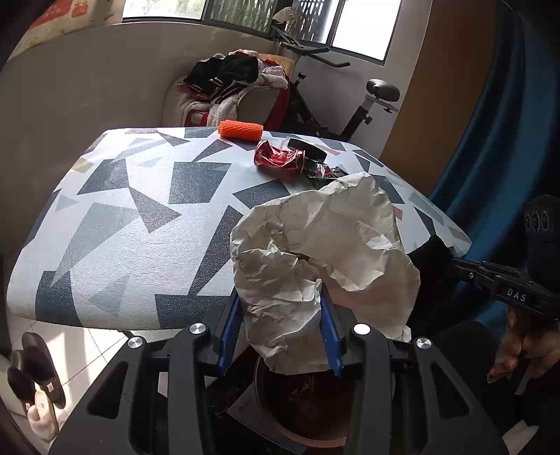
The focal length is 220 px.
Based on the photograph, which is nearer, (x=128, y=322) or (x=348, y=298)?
(x=348, y=298)

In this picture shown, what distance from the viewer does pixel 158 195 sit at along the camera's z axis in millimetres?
297

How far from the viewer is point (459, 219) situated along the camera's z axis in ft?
1.80

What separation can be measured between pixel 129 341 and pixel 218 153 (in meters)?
0.45

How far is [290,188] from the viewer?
15.31 inches

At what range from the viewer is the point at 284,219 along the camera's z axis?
0.12 meters

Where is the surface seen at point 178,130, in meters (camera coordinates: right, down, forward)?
(-0.289, -0.295, 0.524)

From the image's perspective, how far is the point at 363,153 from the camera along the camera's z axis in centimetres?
72.5

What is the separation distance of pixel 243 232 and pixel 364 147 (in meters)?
1.45

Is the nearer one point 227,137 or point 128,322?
point 128,322

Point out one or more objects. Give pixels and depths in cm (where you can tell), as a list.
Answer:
- blue curtain [508,140]
- large crumpled white paper [322,252]: 12.4 cm
- round brown trash bin [308,417]: 34.9 cm

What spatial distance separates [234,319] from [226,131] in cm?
53.2

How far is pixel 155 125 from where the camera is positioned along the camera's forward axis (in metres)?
1.01

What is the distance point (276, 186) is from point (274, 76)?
2.752 feet

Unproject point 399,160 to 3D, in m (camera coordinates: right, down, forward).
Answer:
(0.515, -0.309, 0.777)

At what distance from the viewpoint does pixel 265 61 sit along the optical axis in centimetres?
87.6

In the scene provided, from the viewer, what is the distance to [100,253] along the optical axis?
0.20m

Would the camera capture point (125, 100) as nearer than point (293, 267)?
No
